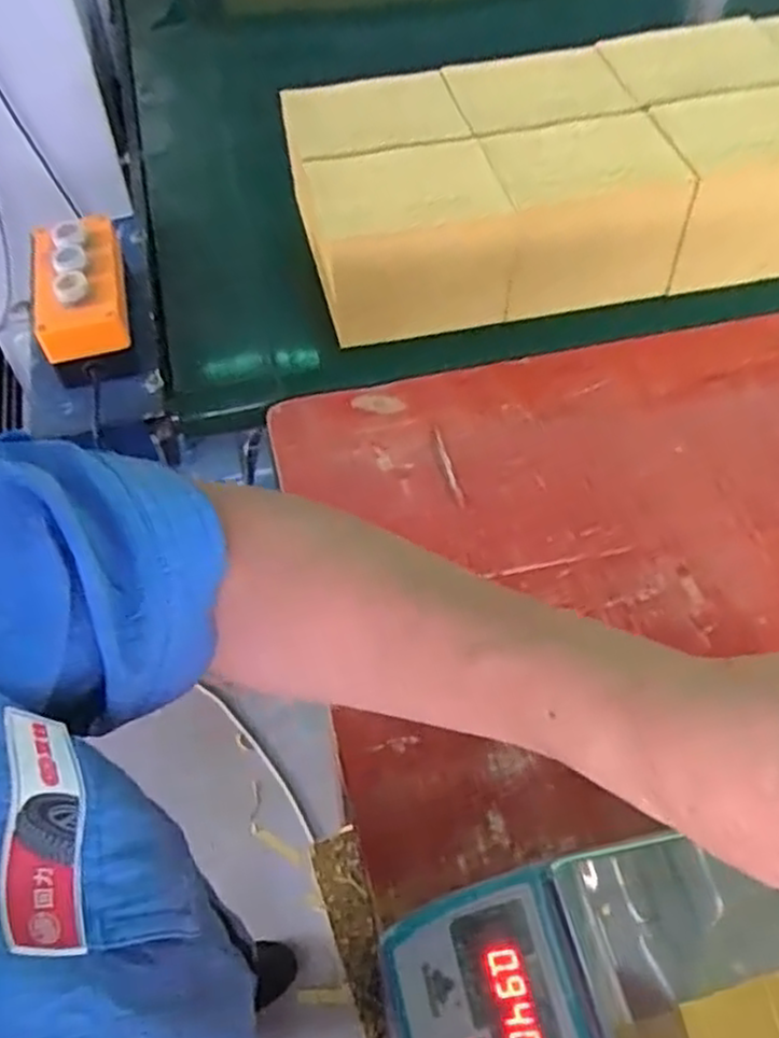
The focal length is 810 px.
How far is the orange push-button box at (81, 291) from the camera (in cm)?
70.0
